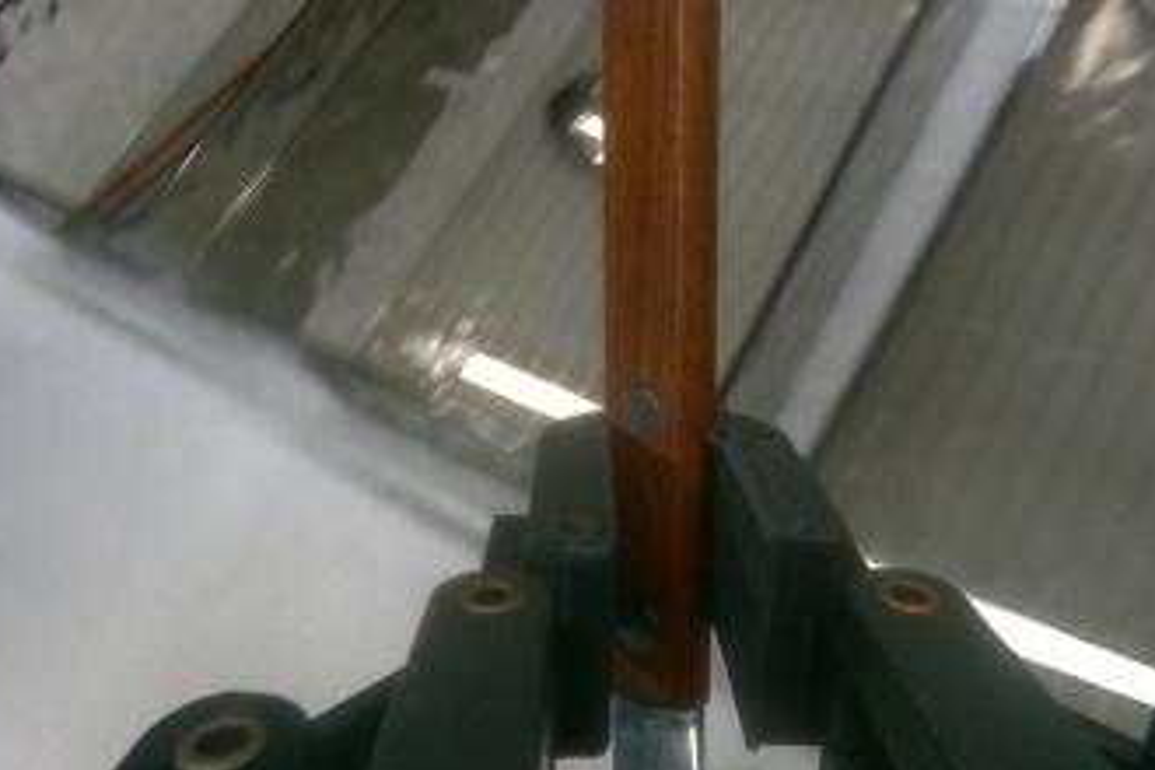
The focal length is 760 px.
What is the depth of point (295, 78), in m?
0.251
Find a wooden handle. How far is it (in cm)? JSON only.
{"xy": [663, 425], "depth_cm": 9.0}
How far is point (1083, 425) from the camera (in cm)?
21.5
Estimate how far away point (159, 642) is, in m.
0.257
